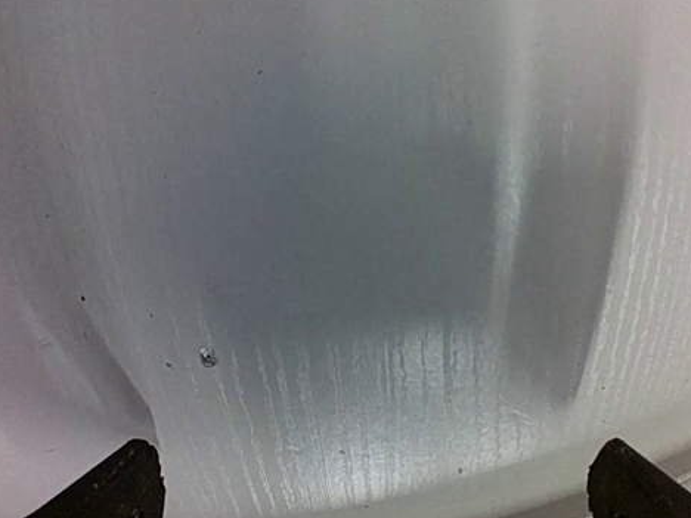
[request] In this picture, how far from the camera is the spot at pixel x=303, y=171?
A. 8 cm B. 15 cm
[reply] A
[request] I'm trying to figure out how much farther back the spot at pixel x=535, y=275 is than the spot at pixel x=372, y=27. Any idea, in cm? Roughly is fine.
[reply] 2 cm
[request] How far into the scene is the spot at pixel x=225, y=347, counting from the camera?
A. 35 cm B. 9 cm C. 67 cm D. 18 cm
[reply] B
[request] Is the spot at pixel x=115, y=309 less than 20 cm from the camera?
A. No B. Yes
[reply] B
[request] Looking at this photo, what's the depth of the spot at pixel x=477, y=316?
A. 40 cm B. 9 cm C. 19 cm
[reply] B
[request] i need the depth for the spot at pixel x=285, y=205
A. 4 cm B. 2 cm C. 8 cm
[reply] C
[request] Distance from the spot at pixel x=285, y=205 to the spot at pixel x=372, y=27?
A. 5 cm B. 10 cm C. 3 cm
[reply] C
